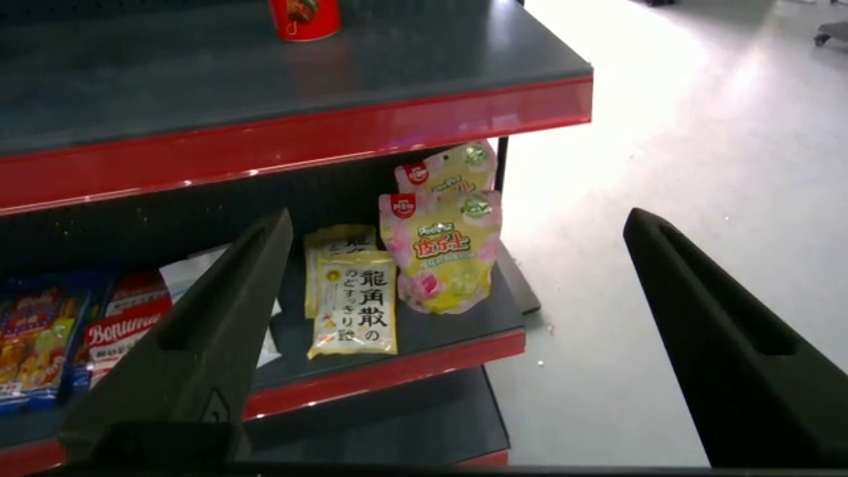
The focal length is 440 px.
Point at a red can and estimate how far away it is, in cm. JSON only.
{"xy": [310, 27], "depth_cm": 42.5}
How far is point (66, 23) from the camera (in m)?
0.504
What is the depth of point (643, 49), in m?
2.533
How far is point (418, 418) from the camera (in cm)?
100.1
